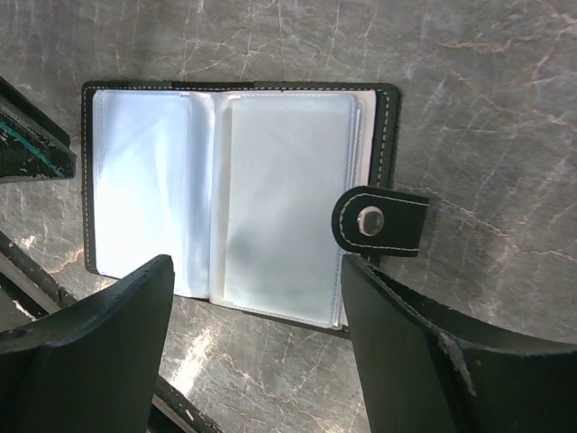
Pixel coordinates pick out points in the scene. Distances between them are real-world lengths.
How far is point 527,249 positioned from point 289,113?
100mm

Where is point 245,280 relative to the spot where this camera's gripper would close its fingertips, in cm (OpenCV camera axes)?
(-0.7, 1.1, 2.4)

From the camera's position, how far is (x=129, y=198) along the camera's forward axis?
189 mm

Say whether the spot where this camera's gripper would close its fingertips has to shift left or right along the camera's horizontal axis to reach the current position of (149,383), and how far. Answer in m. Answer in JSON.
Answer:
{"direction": "left", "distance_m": 0.029}

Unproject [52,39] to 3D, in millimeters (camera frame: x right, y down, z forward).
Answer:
(-130, -98, 204)

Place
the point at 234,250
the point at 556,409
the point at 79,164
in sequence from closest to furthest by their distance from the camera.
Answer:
the point at 556,409, the point at 234,250, the point at 79,164

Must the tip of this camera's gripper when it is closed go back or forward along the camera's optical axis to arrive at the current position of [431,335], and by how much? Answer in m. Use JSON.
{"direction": "back", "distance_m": 0.074}

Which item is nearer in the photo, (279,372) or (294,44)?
(294,44)

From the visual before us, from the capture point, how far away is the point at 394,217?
0.130m

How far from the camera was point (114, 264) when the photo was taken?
0.654 feet

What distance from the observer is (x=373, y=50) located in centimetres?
15.1

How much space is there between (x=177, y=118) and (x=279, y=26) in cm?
5.9

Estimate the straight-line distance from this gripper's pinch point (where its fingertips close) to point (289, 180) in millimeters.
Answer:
36

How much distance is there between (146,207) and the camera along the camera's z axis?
186 mm

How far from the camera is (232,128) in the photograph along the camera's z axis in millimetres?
165

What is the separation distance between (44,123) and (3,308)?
0.148 meters

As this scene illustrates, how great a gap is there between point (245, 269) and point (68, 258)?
0.407 feet

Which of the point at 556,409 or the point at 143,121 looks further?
the point at 143,121

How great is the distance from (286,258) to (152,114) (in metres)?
0.091

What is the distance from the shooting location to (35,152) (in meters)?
0.165

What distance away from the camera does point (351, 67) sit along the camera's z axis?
0.506 feet

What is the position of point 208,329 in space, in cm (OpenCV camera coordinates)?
(-4.1, 5.7, 19.5)

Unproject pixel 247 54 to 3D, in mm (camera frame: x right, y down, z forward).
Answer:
(-18, -70, 168)

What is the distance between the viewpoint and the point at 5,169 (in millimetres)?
160

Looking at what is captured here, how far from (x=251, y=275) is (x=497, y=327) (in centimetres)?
10.7

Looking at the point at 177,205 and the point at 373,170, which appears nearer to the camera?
the point at 373,170

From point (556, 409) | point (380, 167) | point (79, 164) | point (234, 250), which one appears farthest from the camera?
point (79, 164)
